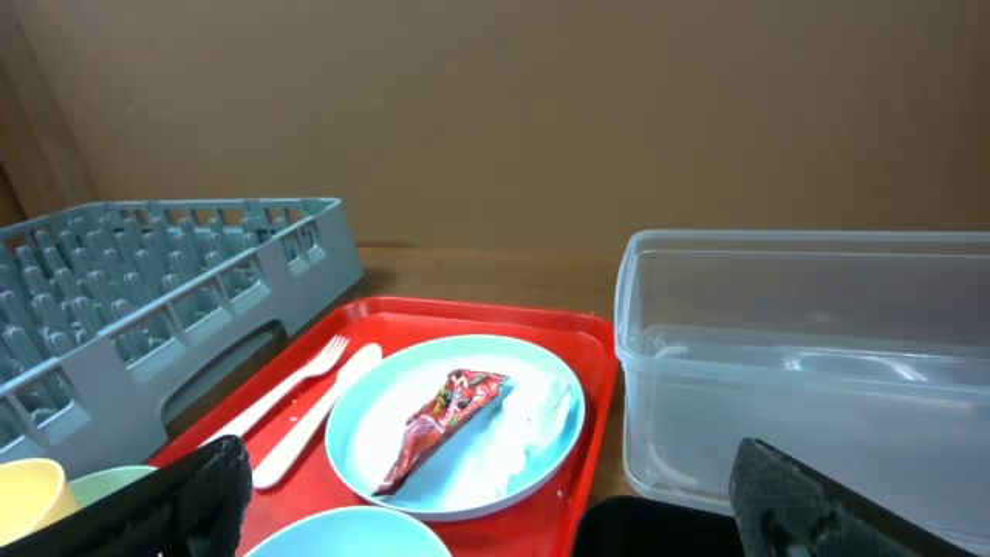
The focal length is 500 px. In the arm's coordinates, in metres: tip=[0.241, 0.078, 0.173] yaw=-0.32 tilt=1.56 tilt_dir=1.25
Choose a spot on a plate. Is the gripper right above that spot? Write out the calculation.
Plate: at (463, 426)
Where the gripper would land: below the image
Offset right in the image ≈ -0.038 m
Offset up in the image ≈ 0.207 m
Image right, in the arm's axes = (cos(yaw), sin(yaw)) = (cos(-0.32), sin(-0.32)) = (0.949, -0.315)
Image up, in the arm's axes = (-sin(yaw), cos(yaw)) = (0.315, 0.949)
Move = offset right × image right + offset up × image up = -0.038 × (0.949, -0.315) + 0.207 × (0.315, 0.949) = (0.029, 0.208) m
Goal = tip + move = (0.241, 0.078) + (0.029, 0.208) = (0.270, 0.286) m
Length of the move = √(0.029² + 0.208²) = 0.210 m
Lined up (within 0.02 m)? 0.210 ≥ 0.02, so no
